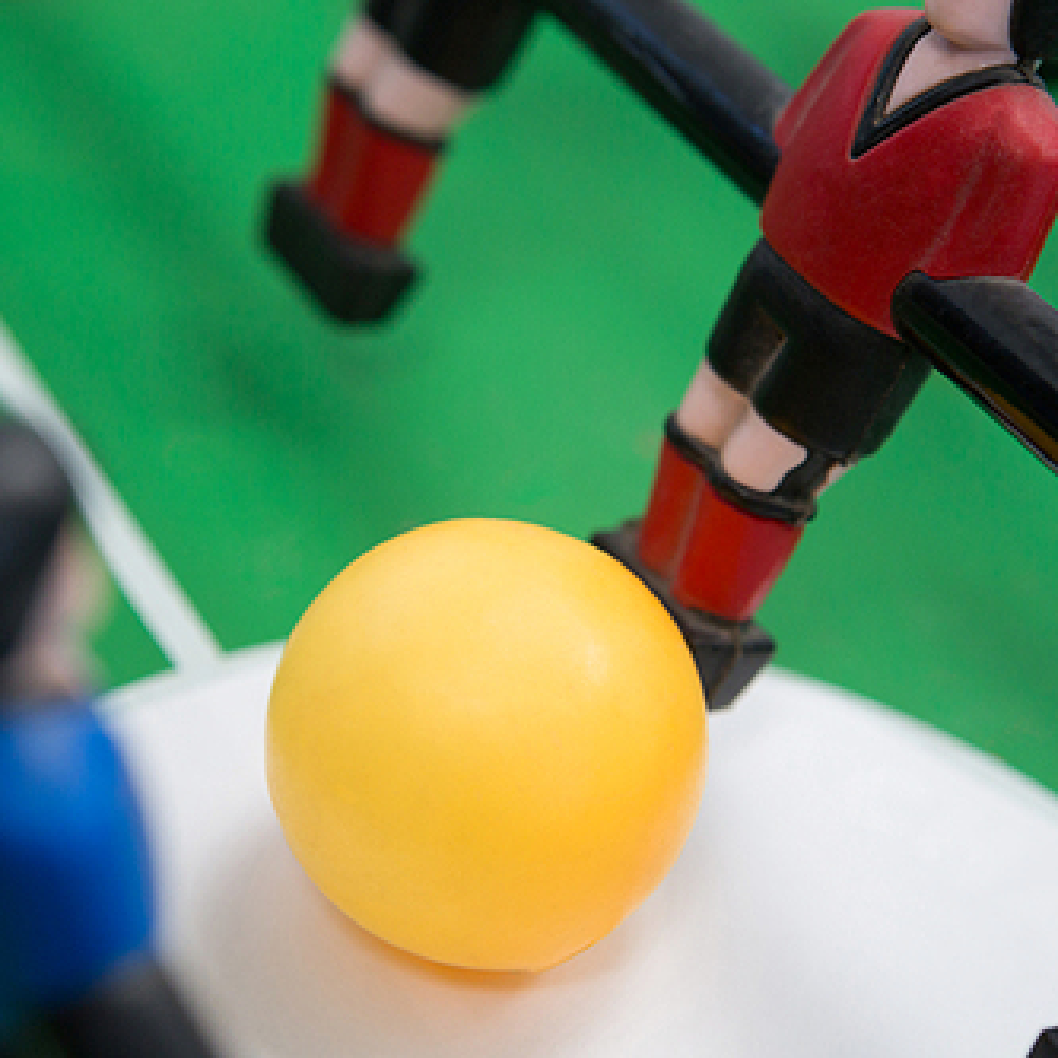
From the lens, the red sock at (x=668, y=509) is about 0.205 m away.
The blue jersey at (x=4, y=853) appears at a camera distance of 0.139 m.
The range from the camera to the black shoe at (x=700, y=630) is 0.203 m.
From the viewpoint, point (x=913, y=605) is farther than point (x=738, y=150) by approximately 0.067 m.
The distance between the lens and point (x=668, y=691) is 0.181 m.
Point (x=420, y=910) lies at roughly 0.178 m from the camera.
